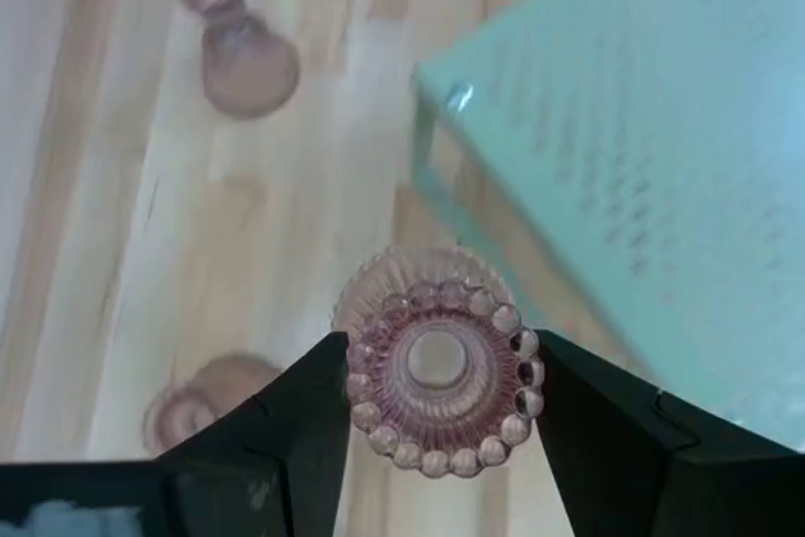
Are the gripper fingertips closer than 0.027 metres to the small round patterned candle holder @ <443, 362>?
yes

